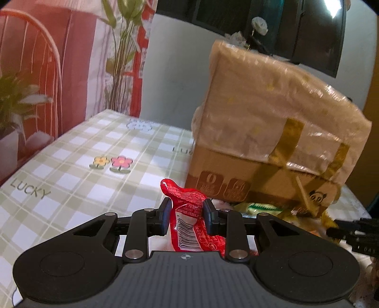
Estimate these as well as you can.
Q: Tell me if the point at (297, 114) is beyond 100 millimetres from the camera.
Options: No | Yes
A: Yes
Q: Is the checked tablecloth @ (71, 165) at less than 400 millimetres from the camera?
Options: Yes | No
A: Yes
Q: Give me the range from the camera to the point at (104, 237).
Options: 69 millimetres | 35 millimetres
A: 69 millimetres
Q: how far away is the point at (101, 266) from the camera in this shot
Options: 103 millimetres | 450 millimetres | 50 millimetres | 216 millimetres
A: 50 millimetres
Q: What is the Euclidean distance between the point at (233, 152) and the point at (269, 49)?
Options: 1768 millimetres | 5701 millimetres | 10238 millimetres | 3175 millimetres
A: 1768 millimetres
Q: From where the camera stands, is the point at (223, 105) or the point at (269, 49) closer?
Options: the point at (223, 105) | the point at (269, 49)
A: the point at (223, 105)
